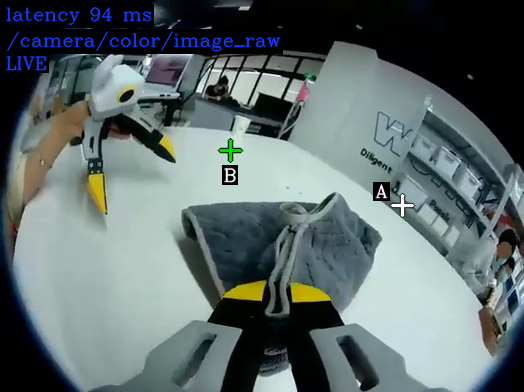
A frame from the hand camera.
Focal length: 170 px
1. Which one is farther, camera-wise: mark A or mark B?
mark A
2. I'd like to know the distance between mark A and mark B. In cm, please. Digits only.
192.9
